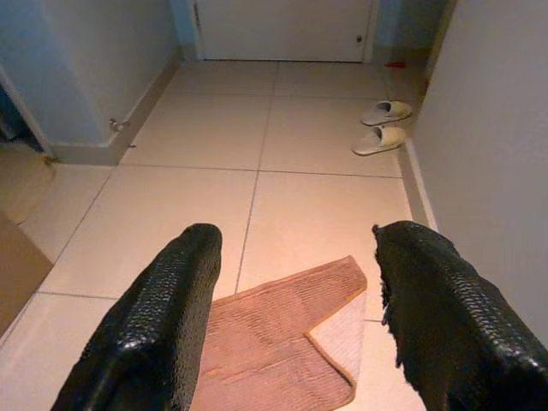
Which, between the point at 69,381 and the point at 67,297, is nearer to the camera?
the point at 69,381

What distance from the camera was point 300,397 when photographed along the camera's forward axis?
0.74 m

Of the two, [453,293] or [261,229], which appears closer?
[453,293]

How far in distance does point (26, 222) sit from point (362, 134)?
113.6 centimetres

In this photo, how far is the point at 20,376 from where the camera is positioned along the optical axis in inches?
30.50

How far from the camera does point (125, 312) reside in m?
0.06

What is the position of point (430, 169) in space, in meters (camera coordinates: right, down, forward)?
(0.444, -0.091, 0.994)

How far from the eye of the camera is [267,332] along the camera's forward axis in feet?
2.72

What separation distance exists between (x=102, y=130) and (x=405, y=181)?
98.3cm

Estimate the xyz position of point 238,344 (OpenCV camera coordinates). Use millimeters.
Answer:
(-84, 332, 811)

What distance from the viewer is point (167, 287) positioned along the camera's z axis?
65mm

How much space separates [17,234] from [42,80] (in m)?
0.46

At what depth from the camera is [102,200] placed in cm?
110.3

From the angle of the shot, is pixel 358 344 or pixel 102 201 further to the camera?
pixel 102 201

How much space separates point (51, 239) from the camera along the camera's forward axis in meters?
1.01

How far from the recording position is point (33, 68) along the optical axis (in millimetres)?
978

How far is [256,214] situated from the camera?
1048mm

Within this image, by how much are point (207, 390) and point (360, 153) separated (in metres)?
0.85

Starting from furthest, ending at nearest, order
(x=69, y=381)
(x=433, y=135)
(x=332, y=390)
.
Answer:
(x=433, y=135) > (x=332, y=390) > (x=69, y=381)

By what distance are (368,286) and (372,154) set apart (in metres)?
0.49

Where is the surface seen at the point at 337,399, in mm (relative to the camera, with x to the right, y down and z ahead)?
(134, 419, 737)

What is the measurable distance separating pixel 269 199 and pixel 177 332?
102.3 cm

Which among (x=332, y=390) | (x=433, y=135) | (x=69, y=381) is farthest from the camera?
(x=433, y=135)
